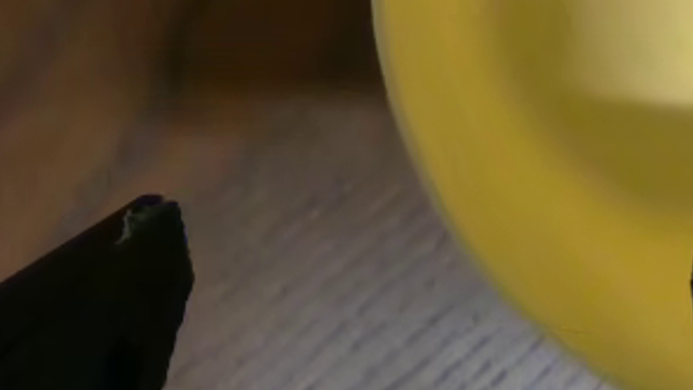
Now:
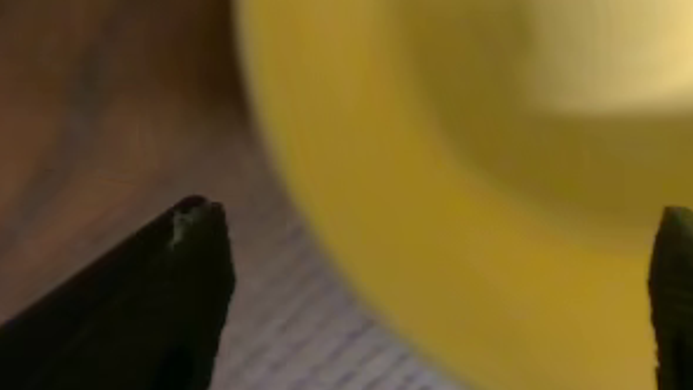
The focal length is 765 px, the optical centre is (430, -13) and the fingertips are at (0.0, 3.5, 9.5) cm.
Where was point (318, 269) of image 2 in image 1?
[403, 250]
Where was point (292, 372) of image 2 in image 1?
[370, 353]
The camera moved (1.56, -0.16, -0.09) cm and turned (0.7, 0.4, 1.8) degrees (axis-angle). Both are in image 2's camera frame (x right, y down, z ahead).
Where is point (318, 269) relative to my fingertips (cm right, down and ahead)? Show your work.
In image 1: (403, 250)
Lens distortion: small
Corrected for the turn = (403, 250) rotated by (-0.7, -0.4, -1.8) degrees = (406, 261)
Parallax in x = 406 - 318 = 88 px
Pixels from centre = 406 - 430 = -24 px
Depth = (focal length × move right - pixels from centre × move ahead) / parallax = (765 × 1.56 - (-24) × (-0.09)) / 88 = (1193.4 - 2.16) / 88 = 1191.24 / 88 = 13.5 cm
Right of the camera = (x - centre x) × depth / focal length = (318 - 430) × 13.5 / 765 = -2.0 cm
Down from the camera = (y - centre y) × depth / focal length = (269 - (-13)) × 13.5 / 765 = 5.0 cm
From the fingertips = (right, down, depth) - fingertips = (-2.0, 5.0, 13.5) - (0.0, 3.5, 9.5) = (-2.0, 1.5, 4.0) cm
Between the fingers? no
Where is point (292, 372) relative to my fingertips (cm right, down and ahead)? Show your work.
In image 1: (370, 353)
Lens distortion: small
Corrected for the turn = (370, 353) rotated by (-0.7, -0.4, -1.8) degrees = (376, 367)
Parallax in x = 376 - 292 = 84 px
Pixels from centre = 376 - 430 = -54 px
Depth = (focal length × move right - pixels from centre × move ahead) / parallax = (765 × 1.56 - (-54) × (-0.09)) / 84 = (1193.4 - 4.86) / 84 = 1188.54 / 84 = 14.1 cm
Right of the camera = (x - centre x) × depth / focal length = (292 - 430) × 14.1 / 765 = -2.5 cm
Down from the camera = (y - centre y) × depth / focal length = (372 - (-13)) × 14.1 / 765 = 7.1 cm
From the fingertips = (right, down, depth) - fingertips = (-2.5, 7.1, 14.1) - (0.0, 3.5, 9.5) = (-2.5, 3.6, 4.6) cm
Between the fingers? no
